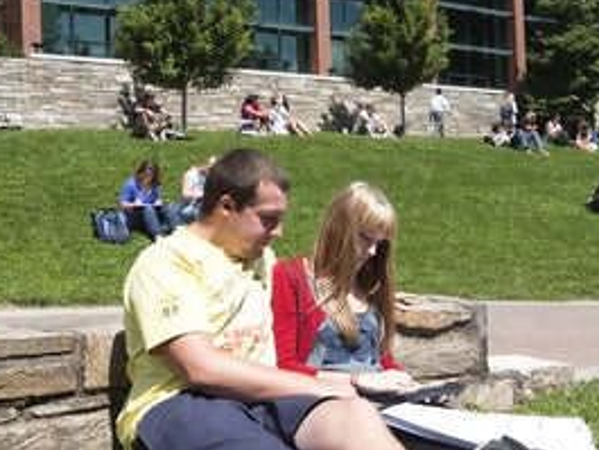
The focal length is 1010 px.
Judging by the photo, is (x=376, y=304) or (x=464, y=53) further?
(x=464, y=53)

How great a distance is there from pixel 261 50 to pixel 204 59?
547 inches

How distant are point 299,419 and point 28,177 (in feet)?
47.0

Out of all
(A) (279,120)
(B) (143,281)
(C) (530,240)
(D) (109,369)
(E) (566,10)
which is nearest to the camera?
(B) (143,281)

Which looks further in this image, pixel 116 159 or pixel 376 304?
pixel 116 159

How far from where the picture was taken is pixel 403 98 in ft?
115

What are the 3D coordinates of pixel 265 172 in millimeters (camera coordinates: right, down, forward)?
(-116, -178, 3455)

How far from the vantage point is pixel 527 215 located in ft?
60.2

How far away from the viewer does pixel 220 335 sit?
3.46 m

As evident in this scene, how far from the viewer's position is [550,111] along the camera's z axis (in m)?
41.9

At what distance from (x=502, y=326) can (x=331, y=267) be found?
554cm

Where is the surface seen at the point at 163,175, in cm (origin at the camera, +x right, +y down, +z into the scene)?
(-251, -92, 1867)

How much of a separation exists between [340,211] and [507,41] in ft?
149

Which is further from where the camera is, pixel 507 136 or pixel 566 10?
pixel 566 10

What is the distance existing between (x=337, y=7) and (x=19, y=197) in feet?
94.1

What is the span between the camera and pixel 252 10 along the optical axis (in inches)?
1068

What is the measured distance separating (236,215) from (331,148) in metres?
19.4

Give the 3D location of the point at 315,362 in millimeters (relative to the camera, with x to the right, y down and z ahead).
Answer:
(62, 544, 4003)

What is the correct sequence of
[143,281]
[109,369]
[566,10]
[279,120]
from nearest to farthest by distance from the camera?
[143,281] < [109,369] < [279,120] < [566,10]

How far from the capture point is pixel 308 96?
35376mm

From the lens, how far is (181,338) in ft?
10.6

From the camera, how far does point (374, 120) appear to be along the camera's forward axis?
31.3 meters

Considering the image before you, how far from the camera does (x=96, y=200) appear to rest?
15907 millimetres
